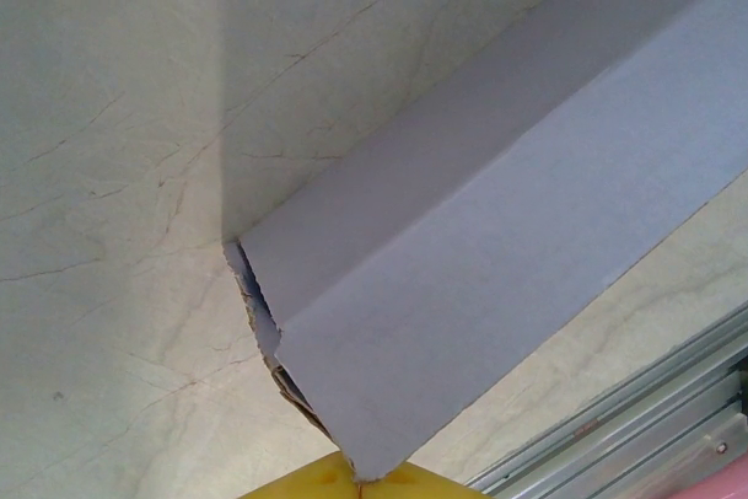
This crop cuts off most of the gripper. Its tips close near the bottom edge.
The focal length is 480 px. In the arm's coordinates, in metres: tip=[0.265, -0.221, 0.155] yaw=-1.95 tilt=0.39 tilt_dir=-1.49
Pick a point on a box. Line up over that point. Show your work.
Box: pixel (441, 251)
Where the gripper would land: (251, 295)
Offset right in the image: about 0.018 m
Offset up in the image: about 0.042 m
Image right, in the arm's axes = (cos(yaw), sin(yaw)) = (cos(-1.95), sin(-1.95)) = (-0.370, -0.929)
Image up, in the arm's axes = (-sin(yaw), cos(yaw)) = (0.929, -0.370)
Move = offset right * image right + offset up * image up = 0.018 * (-0.370, -0.929) + 0.042 * (0.929, -0.370) = (0.032, -0.032) m
Target = tip + move = (0.265, -0.221) + (0.032, -0.032) = (0.297, -0.253) m
Distance to move = sqrt(0.032^2 + (-0.032)^2) = 0.045 m
Lined up before moving (within 0.02 m)? 0.045 >= 0.02, so no
